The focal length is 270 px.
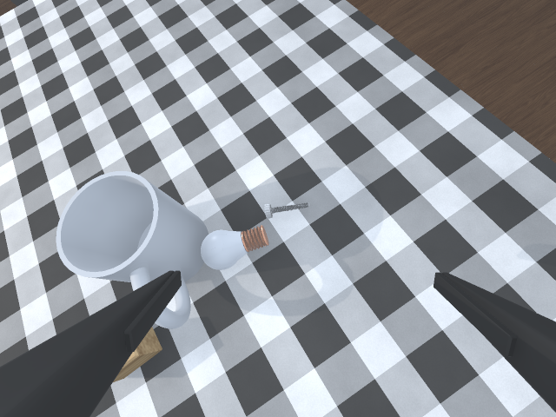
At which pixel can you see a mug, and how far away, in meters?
(122, 228), 0.212 meters

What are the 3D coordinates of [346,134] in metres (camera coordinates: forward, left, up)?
(0.242, -0.061, 0.066)

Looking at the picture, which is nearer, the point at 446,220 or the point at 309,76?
the point at 446,220

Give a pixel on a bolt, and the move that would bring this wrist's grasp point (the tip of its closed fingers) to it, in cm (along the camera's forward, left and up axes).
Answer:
[282, 208], offset (10.1, 0.8, 3.0)

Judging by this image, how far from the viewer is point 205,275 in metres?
0.218

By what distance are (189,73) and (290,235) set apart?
0.217 metres

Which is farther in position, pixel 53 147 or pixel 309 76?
pixel 53 147

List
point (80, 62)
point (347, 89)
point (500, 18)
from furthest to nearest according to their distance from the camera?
point (500, 18), point (80, 62), point (347, 89)

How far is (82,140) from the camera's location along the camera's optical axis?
0.949 ft

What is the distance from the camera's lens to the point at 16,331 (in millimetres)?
228

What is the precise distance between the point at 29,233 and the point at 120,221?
0.129 metres

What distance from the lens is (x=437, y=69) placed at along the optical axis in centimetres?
130.8

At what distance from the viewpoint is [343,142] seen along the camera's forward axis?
0.239 meters

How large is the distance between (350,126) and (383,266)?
125 millimetres

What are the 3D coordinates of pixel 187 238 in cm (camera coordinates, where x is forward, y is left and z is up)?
(19.0, 6.4, -2.1)

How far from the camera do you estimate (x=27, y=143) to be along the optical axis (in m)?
0.300

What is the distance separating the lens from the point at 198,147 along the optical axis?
0.860ft

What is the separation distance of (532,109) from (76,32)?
1.594 meters

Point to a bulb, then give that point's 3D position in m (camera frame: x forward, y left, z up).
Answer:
(231, 246), at (0.196, 0.034, -0.027)

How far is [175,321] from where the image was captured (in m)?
0.162
